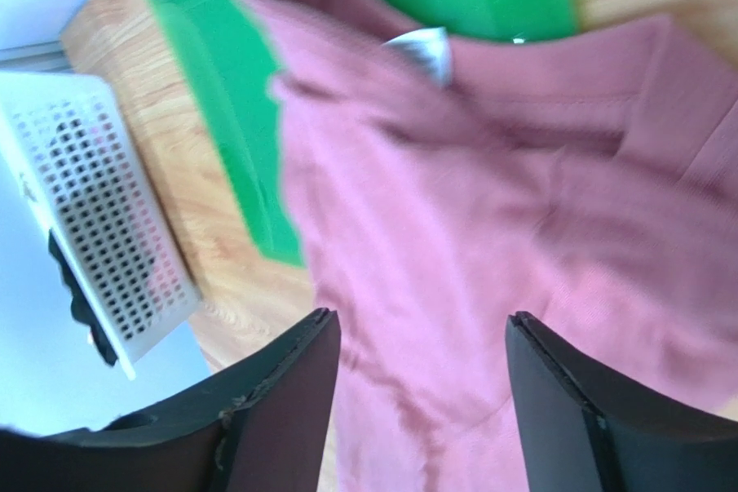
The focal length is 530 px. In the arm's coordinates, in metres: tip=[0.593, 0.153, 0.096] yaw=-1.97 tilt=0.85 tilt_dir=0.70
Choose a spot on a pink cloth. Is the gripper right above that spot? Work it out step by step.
Pink cloth: at (596, 189)
Spot straight below the gripper: (545, 235)
Error right in the picture ~ 0.015 m
Error up in the picture ~ 0.021 m
Picture right, in the arm's axes = (cos(yaw), sin(yaw)) = (cos(-1.97), sin(-1.97)) = (-0.389, -0.921)
Picture up, in the arm's axes = (-sin(yaw), cos(yaw)) = (0.921, -0.389)
Move = error right * picture right + error up * picture up = 0.015 * (-0.389, -0.921) + 0.021 * (0.921, -0.389) = (0.014, -0.022) m
Target = tip + move = (0.593, 0.153) + (0.014, -0.022) = (0.607, 0.131) m
Distance to move = sqrt(0.014**2 + (-0.022)**2) = 0.026 m
Lined up (within 0.02 m)? 0.026 >= 0.02, so no
